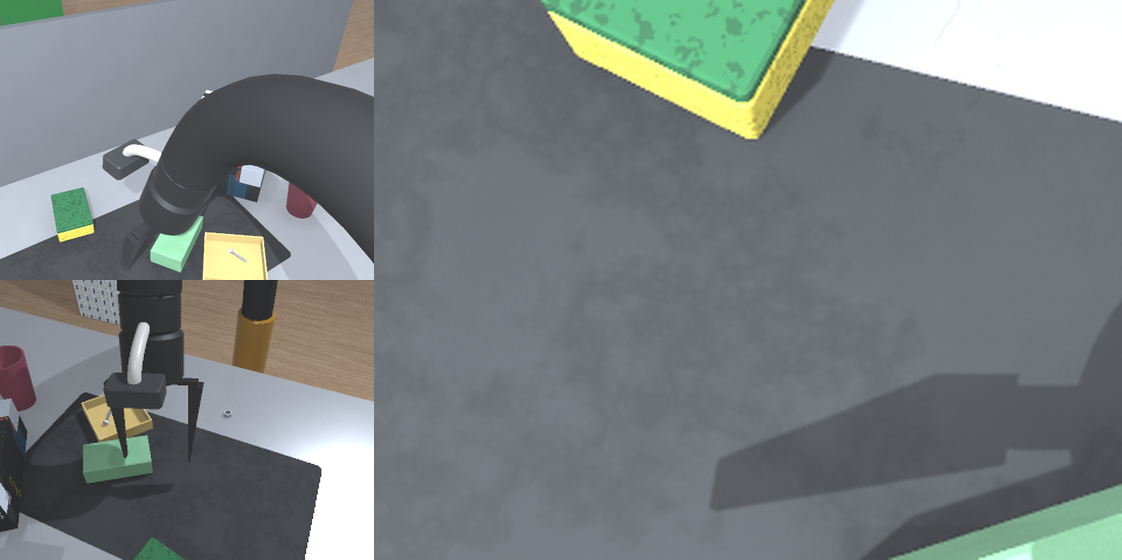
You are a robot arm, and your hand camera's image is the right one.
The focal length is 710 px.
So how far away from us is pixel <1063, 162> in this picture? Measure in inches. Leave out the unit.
7.3

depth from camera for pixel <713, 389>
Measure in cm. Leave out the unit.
18.3

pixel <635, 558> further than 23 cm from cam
no

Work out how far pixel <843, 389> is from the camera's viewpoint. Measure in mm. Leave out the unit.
180

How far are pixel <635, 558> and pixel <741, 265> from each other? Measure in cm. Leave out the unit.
8.1

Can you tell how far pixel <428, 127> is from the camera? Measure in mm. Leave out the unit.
207

